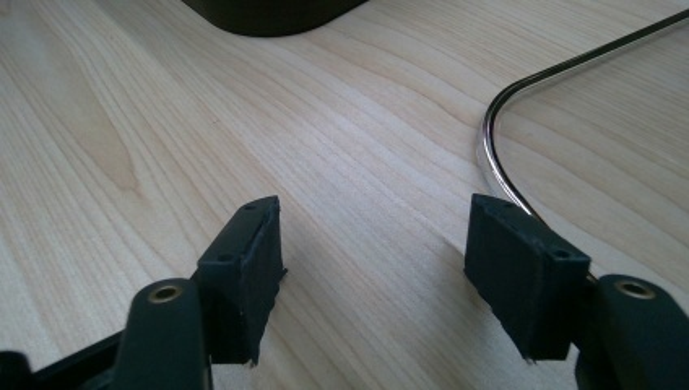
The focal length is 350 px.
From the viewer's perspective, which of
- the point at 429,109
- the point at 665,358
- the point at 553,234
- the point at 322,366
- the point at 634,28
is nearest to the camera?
the point at 665,358

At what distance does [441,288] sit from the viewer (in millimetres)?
103

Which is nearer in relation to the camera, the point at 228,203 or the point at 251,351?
the point at 251,351

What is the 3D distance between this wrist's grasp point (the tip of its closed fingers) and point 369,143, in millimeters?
31

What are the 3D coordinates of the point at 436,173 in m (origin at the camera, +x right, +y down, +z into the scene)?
(0.032, -0.008, 0.124)

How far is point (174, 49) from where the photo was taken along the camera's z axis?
0.527 feet

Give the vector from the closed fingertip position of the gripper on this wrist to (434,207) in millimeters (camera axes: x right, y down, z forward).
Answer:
(21, -2, 4)

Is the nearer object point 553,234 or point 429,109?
point 553,234

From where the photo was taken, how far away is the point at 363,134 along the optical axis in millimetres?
133

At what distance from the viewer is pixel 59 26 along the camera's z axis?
170mm

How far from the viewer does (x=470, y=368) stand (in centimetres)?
9.1

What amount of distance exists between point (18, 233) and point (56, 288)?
0.088 feet

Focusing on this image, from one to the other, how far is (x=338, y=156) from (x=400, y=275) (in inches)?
1.88

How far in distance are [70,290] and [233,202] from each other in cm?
5.3

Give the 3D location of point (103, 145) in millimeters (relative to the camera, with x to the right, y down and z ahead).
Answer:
(-90, -19, 132)

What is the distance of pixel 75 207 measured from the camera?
11.8 cm

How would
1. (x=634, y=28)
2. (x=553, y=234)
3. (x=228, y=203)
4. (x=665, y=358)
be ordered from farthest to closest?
(x=634, y=28), (x=228, y=203), (x=553, y=234), (x=665, y=358)

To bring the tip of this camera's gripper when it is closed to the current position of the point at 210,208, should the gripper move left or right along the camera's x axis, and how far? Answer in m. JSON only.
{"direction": "left", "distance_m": 0.053}

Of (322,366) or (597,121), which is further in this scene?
(597,121)

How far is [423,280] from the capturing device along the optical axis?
0.104 metres

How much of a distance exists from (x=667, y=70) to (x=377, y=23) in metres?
0.126

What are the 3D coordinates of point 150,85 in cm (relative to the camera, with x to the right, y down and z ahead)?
(-8.2, -4.6, 14.9)

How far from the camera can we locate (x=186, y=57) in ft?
0.517

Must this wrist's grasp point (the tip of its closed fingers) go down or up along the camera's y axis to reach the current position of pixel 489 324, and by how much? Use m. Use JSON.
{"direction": "down", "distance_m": 0.029}

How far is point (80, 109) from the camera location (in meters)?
0.142

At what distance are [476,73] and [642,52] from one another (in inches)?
3.04

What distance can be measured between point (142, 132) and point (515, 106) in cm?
14.6
